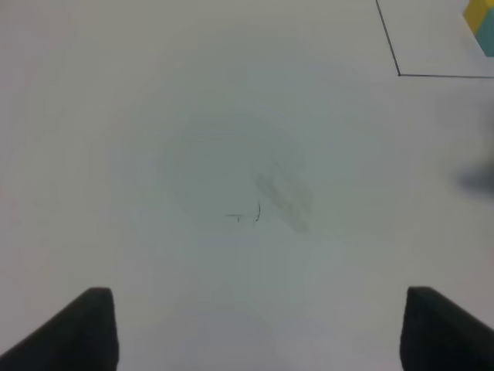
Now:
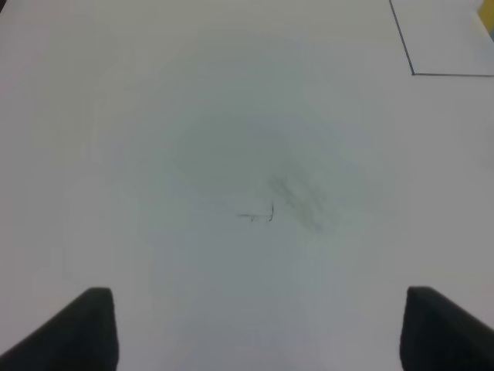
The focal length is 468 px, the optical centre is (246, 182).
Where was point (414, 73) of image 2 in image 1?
[400, 74]
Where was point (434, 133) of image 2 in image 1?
[420, 134]
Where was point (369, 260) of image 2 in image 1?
[354, 260]
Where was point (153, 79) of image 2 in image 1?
[140, 78]
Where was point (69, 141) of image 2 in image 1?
[54, 140]
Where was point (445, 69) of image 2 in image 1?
[431, 70]
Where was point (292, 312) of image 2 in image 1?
[278, 312]
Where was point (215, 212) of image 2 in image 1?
[202, 212]
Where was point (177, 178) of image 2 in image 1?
[163, 177]
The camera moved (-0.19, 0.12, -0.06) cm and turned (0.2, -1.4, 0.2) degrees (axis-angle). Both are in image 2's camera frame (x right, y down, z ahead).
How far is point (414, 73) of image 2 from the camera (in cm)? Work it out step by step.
In image 1: (400, 74)
Lens distortion: small
Corrected for the turn = (400, 74) rotated by (-0.2, 1.4, -0.2) degrees = (412, 74)
Parallax in x = 412 - 414 = -2 px, too small to triangulate
Depth by eye ≈ 49.9 cm
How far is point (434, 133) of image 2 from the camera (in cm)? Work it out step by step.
In image 1: (420, 134)
Lens distortion: small
Corrected for the turn = (420, 134) rotated by (-0.2, 1.4, -0.2) degrees = (433, 135)
Parallax in y = 135 - 133 = 2 px, too small to triangulate
Depth by eye ≈ 45.5 cm
